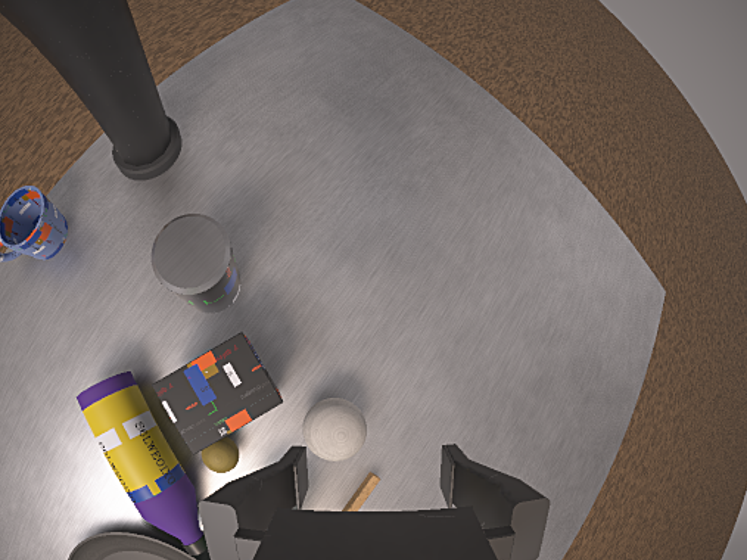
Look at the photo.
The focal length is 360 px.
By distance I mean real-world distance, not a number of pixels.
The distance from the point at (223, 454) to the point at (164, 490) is 2.7 inches.
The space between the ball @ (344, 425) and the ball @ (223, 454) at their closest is 2.7 inches.
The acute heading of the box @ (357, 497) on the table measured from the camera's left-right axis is 55°.
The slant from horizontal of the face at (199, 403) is 0°.
